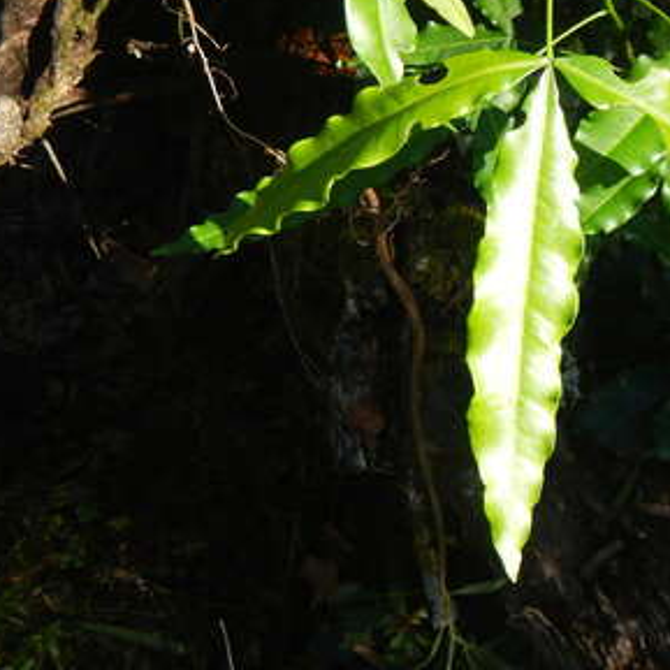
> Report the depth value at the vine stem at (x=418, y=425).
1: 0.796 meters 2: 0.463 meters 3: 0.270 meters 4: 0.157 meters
2
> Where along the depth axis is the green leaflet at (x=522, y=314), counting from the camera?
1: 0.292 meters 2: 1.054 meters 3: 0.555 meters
1
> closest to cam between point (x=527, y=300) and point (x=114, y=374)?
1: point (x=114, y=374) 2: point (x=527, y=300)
2
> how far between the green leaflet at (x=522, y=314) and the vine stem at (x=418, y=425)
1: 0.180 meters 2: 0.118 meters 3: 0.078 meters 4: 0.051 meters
1
